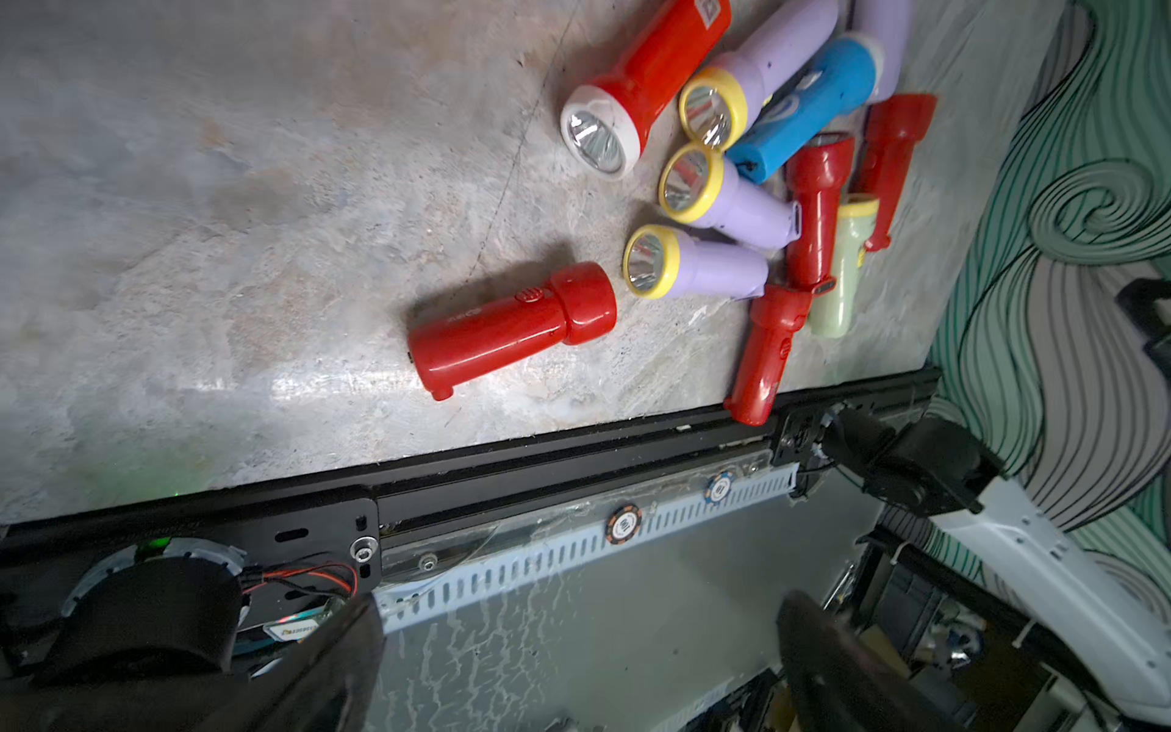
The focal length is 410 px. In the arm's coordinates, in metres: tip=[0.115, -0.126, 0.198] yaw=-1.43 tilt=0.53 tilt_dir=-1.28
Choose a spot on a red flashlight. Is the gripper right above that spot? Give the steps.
Red flashlight: pixel (461, 346)
Spot straight below the gripper: (433, 372)
Offset right in the image ≈ 0.016 m
Offset up in the image ≈ 0.011 m
Image right, in the arm's axes = (cos(yaw), sin(yaw)) = (cos(-1.43), sin(-1.43)) = (0.140, -0.990)
Image up, in the arm's axes = (-sin(yaw), cos(yaw)) = (0.990, 0.140)
Move = offset right × image right + offset up × image up = 0.016 × (0.140, -0.990) + 0.011 × (0.990, 0.140) = (0.013, -0.014) m
New position = tip + move = (0.115, -0.126) + (0.013, -0.014) = (0.128, -0.140) m
Length of the move = √(0.013² + (-0.014)²) = 0.019 m
Lined up (within 0.02 m)? 0.019 < 0.02, so yes
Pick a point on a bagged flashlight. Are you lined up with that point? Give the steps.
Bagged flashlight: pixel (673, 265)
Spot straight below the gripper: (433, 372)
Offset right in the image ≈ 0.153 m
Offset up in the image ≈ 0.041 m
Image right, in the arm's axes = (cos(yaw), sin(yaw)) = (cos(-1.43), sin(-1.43)) = (0.140, -0.990)
Image up, in the arm's axes = (-sin(yaw), cos(yaw)) = (0.990, 0.140)
Move = offset right × image right + offset up × image up = 0.153 × (0.140, -0.990) + 0.041 × (0.990, 0.140) = (0.062, -0.146) m
New position = tip + move = (0.115, -0.126) + (0.062, -0.146) = (0.177, -0.272) m
Length of the move = √(0.062² + (-0.146)²) = 0.159 m
Lined up (within 0.02 m)? 0.159 ≥ 0.02, so no
